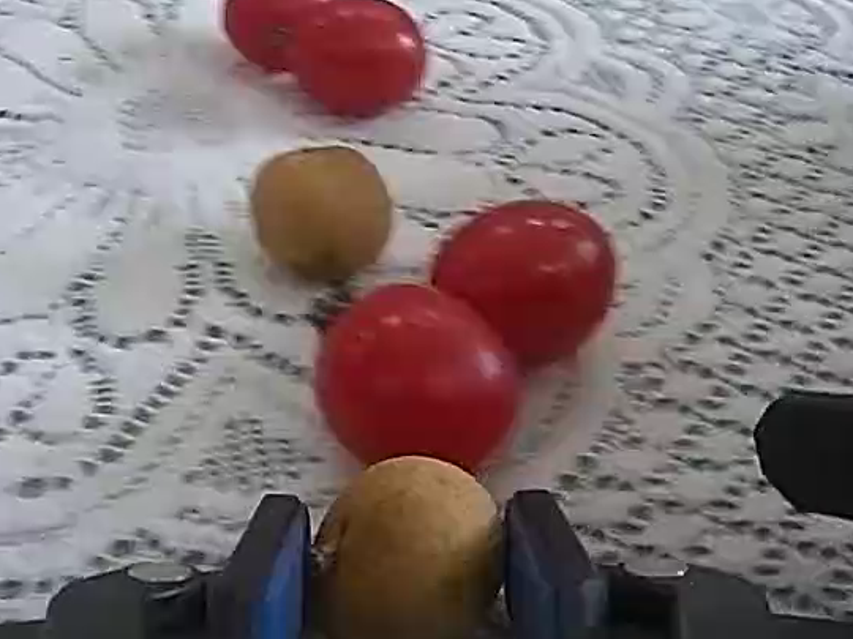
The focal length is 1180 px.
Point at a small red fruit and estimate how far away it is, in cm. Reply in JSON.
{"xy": [354, 52], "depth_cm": 27.4}
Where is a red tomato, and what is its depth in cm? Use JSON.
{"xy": [416, 373], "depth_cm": 17.6}
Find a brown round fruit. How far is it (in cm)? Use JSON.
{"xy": [408, 543], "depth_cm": 14.0}
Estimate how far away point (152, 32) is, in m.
0.314
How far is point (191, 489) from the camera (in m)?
0.183
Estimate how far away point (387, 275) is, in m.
0.233
